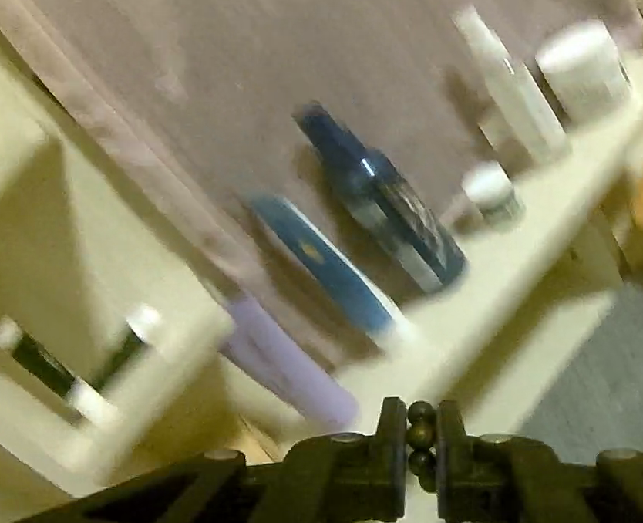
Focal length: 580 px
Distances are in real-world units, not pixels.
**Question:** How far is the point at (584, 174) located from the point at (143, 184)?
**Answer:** Looks like 28.2 centimeters.

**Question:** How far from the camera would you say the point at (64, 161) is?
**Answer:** Maybe 31.2 centimeters.

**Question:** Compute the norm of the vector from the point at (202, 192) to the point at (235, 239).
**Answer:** 3.5 centimeters

